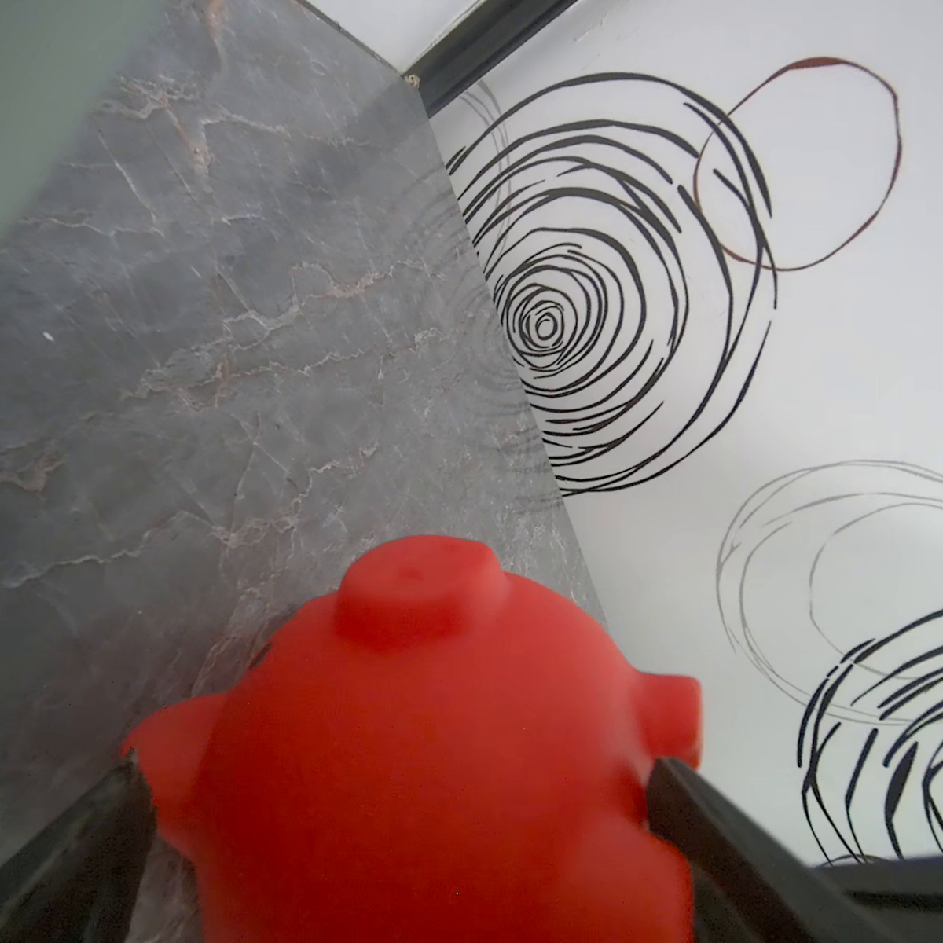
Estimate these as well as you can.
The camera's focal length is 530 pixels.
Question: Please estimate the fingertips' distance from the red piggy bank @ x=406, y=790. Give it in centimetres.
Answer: The red piggy bank @ x=406, y=790 sits 1.8 cm from the gripper's fingertips.

